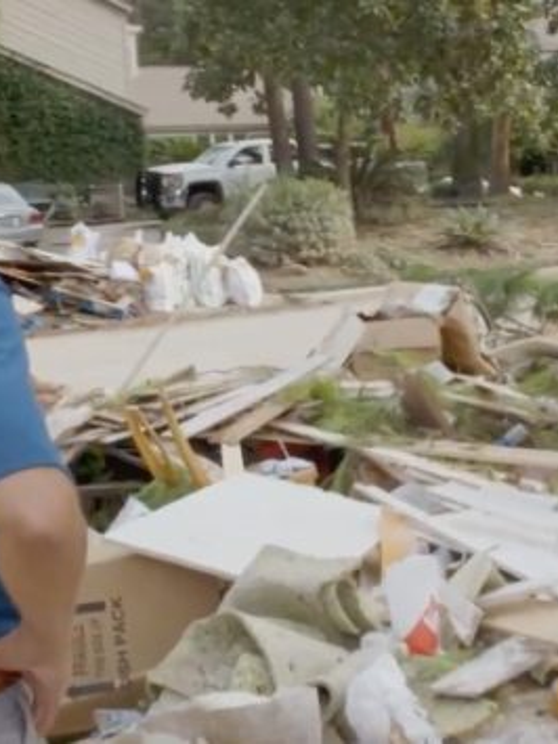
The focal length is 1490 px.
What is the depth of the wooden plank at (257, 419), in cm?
621.1
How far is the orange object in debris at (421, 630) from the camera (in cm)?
384.0
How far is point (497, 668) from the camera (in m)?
3.63
